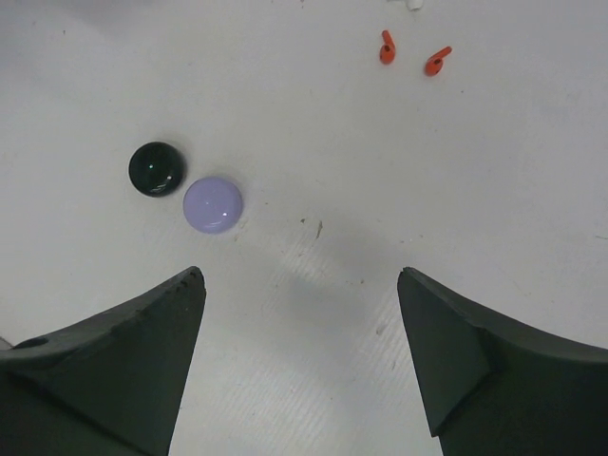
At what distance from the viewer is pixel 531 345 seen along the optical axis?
0.073 metres

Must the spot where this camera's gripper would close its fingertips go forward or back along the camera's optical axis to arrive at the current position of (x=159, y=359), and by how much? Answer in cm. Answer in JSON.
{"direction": "back", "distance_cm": 4.6}

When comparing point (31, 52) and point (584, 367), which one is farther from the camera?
point (31, 52)

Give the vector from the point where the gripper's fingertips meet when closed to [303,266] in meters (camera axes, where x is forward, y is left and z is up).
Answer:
(0.167, 0.000, -0.013)

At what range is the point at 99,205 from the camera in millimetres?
338

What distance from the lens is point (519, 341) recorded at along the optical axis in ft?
0.250

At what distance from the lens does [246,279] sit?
1.049 ft

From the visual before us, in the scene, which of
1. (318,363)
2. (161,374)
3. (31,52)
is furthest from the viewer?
(31,52)

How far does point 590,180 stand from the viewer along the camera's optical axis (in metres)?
0.303

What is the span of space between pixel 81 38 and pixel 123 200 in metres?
0.171

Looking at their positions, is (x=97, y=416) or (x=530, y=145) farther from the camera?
(x=530, y=145)

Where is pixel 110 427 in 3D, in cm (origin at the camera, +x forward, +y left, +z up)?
(7.8, 4.2, -4.2)

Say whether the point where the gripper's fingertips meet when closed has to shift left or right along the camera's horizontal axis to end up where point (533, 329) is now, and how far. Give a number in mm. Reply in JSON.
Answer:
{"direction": "right", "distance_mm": 55}

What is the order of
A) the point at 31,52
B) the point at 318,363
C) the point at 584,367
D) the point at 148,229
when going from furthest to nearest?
the point at 31,52 → the point at 148,229 → the point at 318,363 → the point at 584,367

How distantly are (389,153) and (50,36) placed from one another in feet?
1.148

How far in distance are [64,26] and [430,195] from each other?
0.389 meters

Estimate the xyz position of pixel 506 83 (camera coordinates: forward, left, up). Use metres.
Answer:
(0.318, -0.175, 0.128)

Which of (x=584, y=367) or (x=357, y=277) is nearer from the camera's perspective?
(x=584, y=367)

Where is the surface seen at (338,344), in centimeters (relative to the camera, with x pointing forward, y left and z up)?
(30.7, -2.8, -9.5)

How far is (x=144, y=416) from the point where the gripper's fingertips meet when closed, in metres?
0.075

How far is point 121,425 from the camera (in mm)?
82

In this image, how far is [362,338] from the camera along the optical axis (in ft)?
1.004

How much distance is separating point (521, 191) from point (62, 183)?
411 mm

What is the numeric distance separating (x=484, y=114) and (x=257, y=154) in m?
0.200

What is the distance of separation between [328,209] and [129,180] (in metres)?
0.184

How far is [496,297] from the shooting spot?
300 millimetres

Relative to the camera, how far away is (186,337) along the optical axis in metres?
0.126
